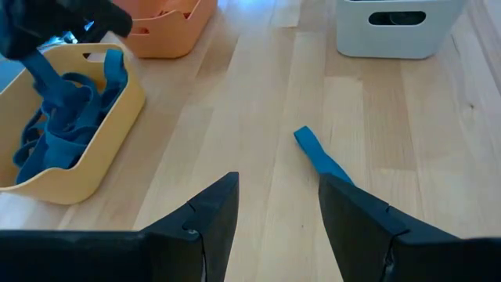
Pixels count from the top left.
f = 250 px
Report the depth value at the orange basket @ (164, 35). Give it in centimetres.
Around 37.2 cm
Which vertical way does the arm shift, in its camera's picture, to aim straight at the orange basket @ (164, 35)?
Up
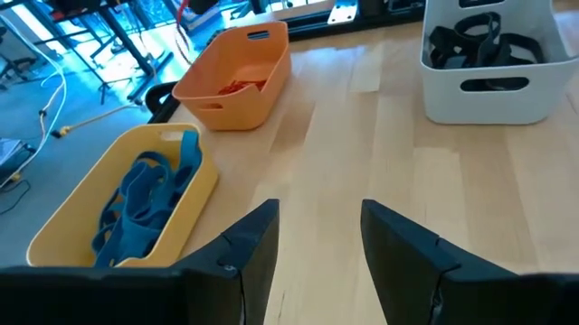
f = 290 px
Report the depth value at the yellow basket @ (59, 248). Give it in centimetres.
Around 32.6 cm
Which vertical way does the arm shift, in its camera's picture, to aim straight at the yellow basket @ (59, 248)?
Down
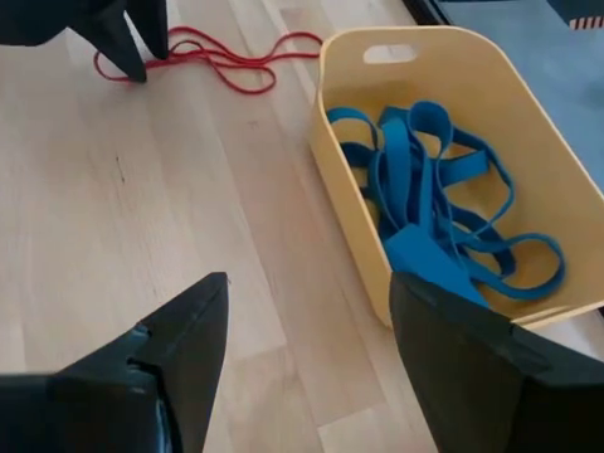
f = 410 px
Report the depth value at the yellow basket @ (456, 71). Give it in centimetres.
Around 30.5 cm
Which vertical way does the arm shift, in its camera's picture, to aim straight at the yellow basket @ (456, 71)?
Up
